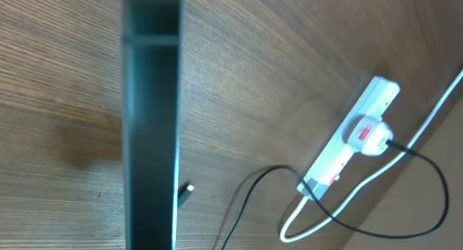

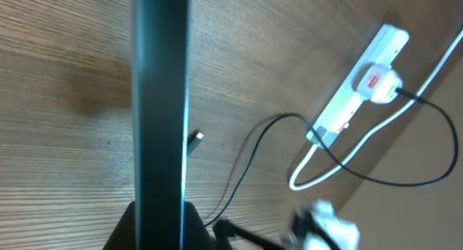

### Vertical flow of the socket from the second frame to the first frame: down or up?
Down.

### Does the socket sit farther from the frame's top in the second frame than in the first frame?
No.

